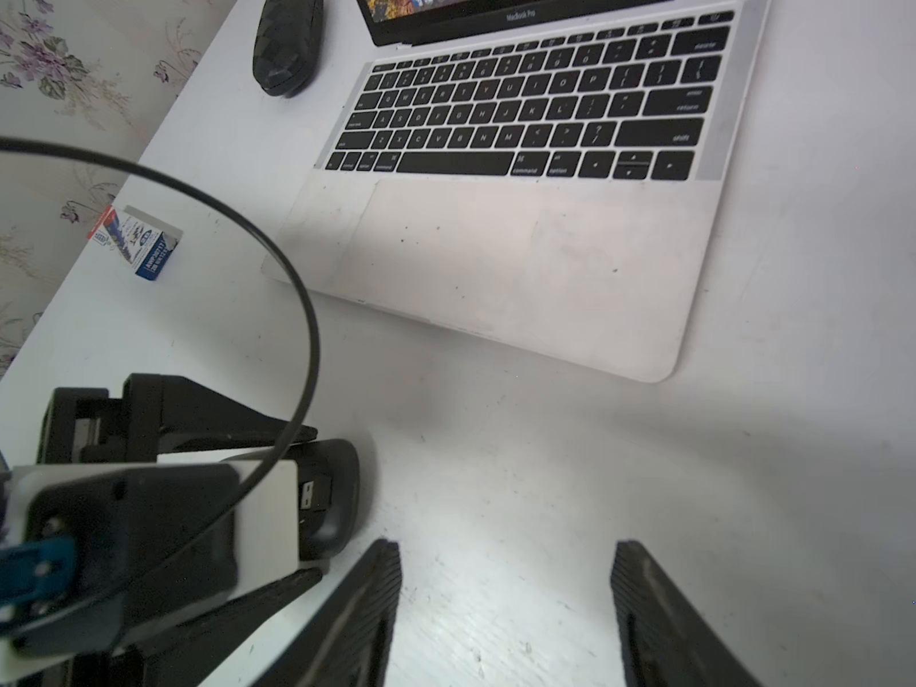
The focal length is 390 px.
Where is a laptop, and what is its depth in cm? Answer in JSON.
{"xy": [504, 208], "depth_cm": 22.5}
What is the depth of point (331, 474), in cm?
19.3
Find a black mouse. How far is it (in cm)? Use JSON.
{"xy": [290, 27], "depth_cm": 37.9}
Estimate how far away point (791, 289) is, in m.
0.155
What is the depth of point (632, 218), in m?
0.189
